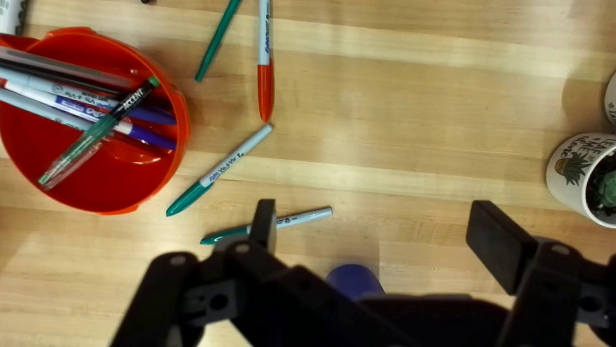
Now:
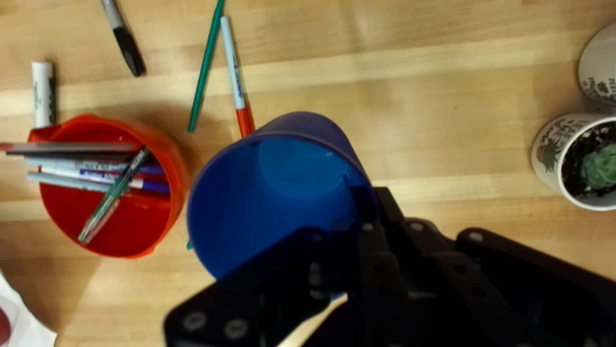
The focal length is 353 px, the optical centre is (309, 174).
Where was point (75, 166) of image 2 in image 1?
[52, 91]
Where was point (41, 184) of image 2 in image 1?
[2, 104]
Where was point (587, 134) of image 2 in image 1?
[612, 153]
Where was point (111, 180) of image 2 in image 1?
[95, 117]
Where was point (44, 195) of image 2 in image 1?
[3, 120]
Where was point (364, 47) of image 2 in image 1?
[409, 26]
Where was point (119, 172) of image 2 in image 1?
[106, 109]
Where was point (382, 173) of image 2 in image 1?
[399, 163]
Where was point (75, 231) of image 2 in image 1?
[37, 172]
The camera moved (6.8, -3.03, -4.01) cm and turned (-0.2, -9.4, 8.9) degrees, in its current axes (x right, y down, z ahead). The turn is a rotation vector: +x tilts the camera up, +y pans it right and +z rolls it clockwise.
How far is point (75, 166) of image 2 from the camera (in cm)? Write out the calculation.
In image 1: (52, 91)
Lens distortion: small
Corrected for the turn = (52, 91) rotated by (0.2, 9.4, -8.9) degrees = (123, 130)
Parallax in x = 123 − 75 = 48 px
Pixels from centre = 123 − 309 = -186 px
Depth = (focal length × move right − pixels from centre × move ahead) / parallax = (353 × 6.8 − (-186) × (-4.01)) / 48 = (2400.4 − 745.86) / 48 = 1654.54 / 48 = 34.5 cm
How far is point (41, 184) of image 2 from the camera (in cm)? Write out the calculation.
In image 1: (2, 104)
Lens distortion: small
Corrected for the turn = (2, 104) rotated by (0.2, 9.4, -8.9) degrees = (85, 150)
Parallax in x = 85 − 41 = 44 px
Pixels from centre = 85 − 309 = -224 px
Depth = (focal length × move right − pixels from centre × move ahead) / parallax = (353 × 6.8 − (-224) × (-4.01)) / 44 = (2400.4 − 898.24) / 44 = 1502.16 / 44 = 34.1 cm
